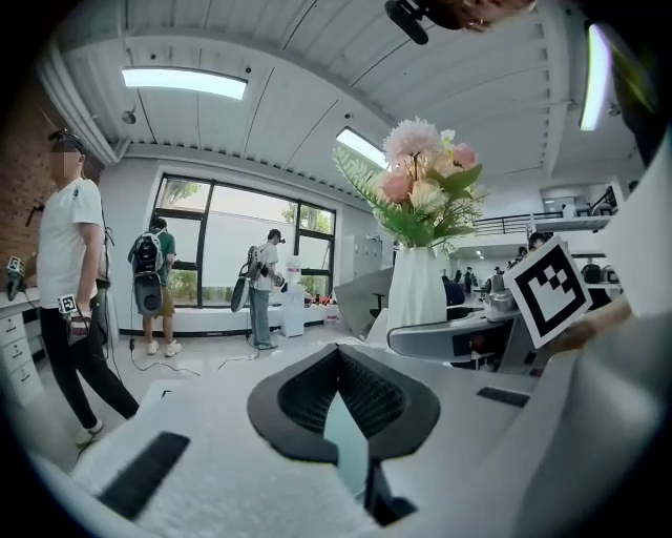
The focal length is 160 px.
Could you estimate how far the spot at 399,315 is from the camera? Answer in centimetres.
16.4 cm
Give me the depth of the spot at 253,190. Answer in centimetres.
254.3 cm
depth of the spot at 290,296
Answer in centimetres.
237.8 cm
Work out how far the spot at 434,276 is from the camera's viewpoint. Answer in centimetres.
16.2 cm
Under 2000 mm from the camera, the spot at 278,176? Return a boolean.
false
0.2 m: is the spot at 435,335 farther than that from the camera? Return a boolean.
false
